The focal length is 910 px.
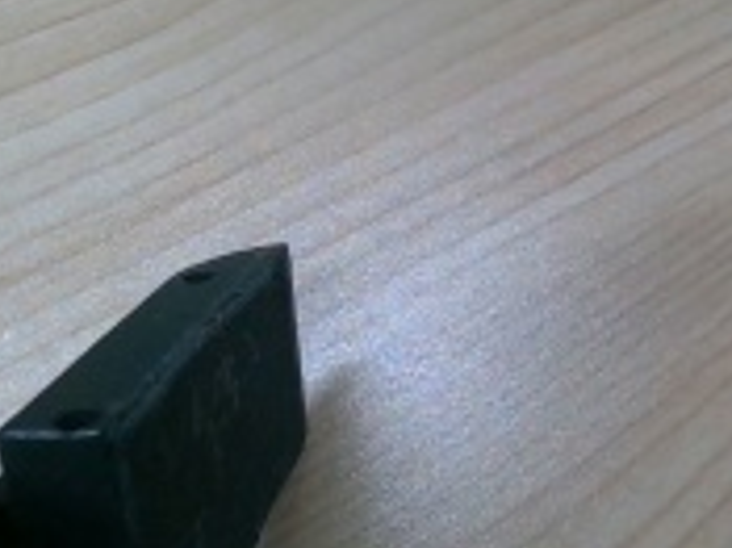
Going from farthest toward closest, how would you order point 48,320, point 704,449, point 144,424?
1. point 48,320
2. point 704,449
3. point 144,424

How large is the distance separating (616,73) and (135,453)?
0.083 metres

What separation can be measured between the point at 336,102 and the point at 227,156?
0.052 feet

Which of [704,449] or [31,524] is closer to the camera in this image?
[31,524]

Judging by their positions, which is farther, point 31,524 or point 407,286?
point 407,286

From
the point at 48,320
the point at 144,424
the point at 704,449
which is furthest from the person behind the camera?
the point at 48,320

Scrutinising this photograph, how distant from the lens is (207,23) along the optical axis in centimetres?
13.6

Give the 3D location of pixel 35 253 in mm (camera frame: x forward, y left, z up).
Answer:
(122, 39, 3)

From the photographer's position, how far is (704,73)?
0.118 m

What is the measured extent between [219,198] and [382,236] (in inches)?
0.86

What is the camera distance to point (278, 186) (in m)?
0.121

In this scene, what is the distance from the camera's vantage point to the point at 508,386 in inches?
4.03

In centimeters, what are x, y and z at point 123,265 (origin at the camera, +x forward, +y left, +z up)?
(11.9, 2.9, 0.1)

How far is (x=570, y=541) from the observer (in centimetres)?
9.3

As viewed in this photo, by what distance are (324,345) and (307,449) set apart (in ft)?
0.041

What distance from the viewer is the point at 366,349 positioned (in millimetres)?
108

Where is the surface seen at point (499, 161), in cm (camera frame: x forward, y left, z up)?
(11.7, -1.7, 1.5)

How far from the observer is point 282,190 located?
0.120 metres

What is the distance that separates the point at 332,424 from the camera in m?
0.104

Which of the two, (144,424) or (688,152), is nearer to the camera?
(144,424)

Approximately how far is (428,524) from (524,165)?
1.84 inches

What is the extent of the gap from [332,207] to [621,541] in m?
0.054

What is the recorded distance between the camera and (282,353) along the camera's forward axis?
0.088m
